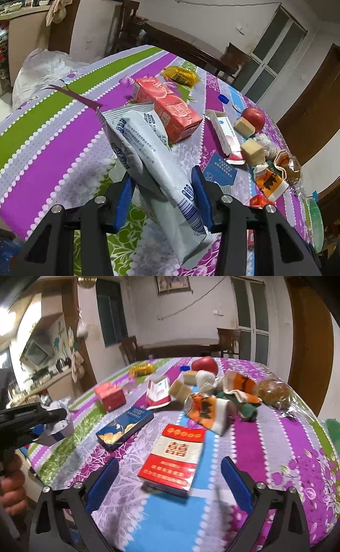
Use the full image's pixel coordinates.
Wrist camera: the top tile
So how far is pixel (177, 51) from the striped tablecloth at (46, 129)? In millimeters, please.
1341 millimeters
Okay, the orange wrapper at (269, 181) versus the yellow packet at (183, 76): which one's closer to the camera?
The orange wrapper
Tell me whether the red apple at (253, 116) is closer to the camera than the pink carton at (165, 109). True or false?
False
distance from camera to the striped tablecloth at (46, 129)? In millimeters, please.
163 millimeters
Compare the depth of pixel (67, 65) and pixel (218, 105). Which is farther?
Pixel (67, 65)
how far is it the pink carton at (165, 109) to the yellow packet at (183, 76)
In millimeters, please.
231 millimeters
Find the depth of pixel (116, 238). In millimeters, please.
127 millimeters
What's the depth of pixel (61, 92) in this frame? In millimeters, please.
218 millimeters
